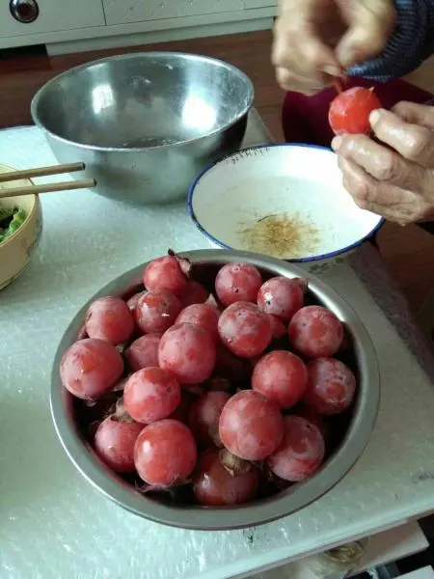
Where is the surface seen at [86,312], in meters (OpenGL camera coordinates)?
(-0.12, -0.02, -0.57)

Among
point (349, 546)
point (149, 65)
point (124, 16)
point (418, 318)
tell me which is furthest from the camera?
point (124, 16)

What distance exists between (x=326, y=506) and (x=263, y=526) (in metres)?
0.06

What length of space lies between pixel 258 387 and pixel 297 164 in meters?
0.47

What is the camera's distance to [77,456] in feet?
1.53

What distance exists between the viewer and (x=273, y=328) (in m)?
0.53

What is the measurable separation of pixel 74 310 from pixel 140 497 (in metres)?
0.32

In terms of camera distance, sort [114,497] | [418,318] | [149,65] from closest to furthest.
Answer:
1. [114,497]
2. [149,65]
3. [418,318]

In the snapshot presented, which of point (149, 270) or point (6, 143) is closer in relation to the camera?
point (149, 270)

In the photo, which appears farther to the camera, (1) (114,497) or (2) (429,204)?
(2) (429,204)

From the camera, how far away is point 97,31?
2193 millimetres

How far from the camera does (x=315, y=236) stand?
80 centimetres

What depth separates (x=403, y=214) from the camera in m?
0.72

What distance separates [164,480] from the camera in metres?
0.44

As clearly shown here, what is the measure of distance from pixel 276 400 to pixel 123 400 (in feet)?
0.40

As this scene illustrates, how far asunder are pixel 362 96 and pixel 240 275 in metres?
0.28

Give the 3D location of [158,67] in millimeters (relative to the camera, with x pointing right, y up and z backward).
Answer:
(-95, 360, -971)

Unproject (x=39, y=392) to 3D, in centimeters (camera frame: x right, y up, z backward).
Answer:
(-19, -11, -63)

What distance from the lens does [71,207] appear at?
2.89 ft

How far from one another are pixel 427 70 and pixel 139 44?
3.46 feet

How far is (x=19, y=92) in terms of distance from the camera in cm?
202

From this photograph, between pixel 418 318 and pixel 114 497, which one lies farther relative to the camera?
pixel 418 318

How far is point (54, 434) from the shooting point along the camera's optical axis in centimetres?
60
